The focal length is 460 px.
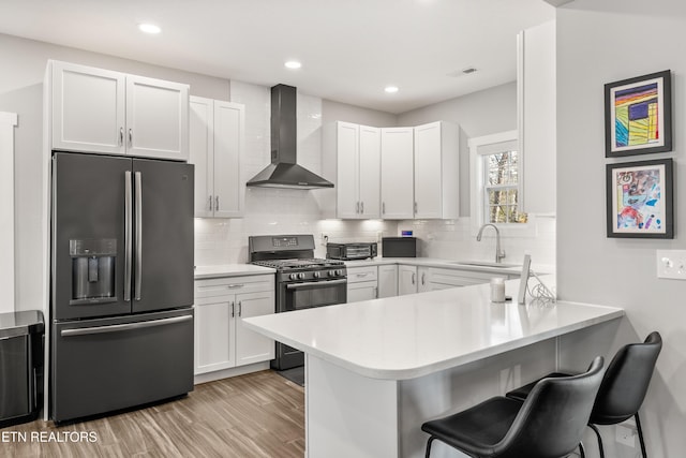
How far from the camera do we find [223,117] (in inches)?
167

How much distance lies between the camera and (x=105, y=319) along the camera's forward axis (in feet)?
10.3

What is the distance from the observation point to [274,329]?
1.73 meters

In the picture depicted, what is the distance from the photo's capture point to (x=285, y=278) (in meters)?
4.17

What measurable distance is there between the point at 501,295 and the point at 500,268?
1883 millimetres

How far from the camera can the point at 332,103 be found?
5383 millimetres

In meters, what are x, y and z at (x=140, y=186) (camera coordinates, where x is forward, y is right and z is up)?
(3.26, -1.43, 0.30)

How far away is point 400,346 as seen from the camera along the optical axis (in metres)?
1.52

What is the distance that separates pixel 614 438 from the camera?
7.29 ft

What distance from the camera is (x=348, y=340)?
1.59 metres

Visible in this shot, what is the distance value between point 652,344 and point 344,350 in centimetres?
119

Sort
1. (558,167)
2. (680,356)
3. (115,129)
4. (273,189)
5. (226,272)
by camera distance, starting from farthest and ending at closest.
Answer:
(273,189) > (226,272) > (115,129) > (558,167) > (680,356)

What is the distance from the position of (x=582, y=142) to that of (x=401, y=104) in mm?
3476

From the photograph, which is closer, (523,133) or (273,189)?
(523,133)

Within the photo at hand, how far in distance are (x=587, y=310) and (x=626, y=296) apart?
0.19 m

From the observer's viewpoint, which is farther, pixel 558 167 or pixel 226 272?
pixel 226 272

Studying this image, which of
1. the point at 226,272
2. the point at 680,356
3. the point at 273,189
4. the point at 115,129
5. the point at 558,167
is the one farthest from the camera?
the point at 273,189

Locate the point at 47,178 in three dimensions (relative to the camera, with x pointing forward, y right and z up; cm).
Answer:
(309, -199, 34)

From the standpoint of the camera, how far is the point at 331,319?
1.93 metres

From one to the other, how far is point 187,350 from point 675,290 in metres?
3.11

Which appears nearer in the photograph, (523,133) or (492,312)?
(492,312)

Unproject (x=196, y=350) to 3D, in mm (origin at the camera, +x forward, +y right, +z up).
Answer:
(3725, -1186, -982)

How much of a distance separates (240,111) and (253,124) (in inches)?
14.3
